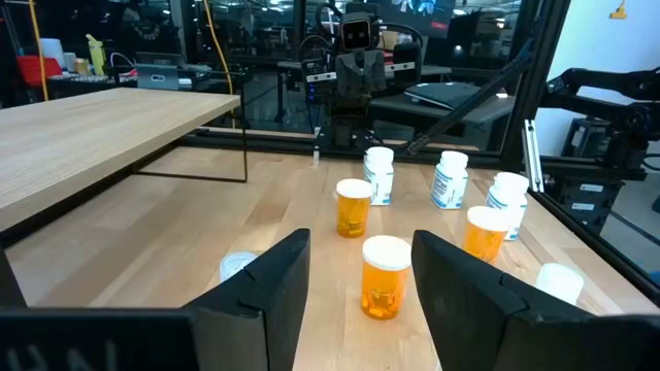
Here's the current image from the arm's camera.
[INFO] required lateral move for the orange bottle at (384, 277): Right
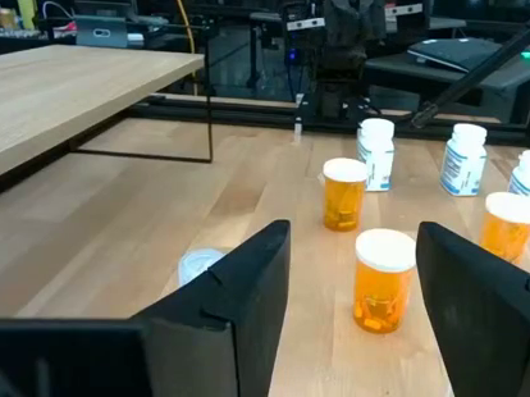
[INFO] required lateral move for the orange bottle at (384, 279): Right
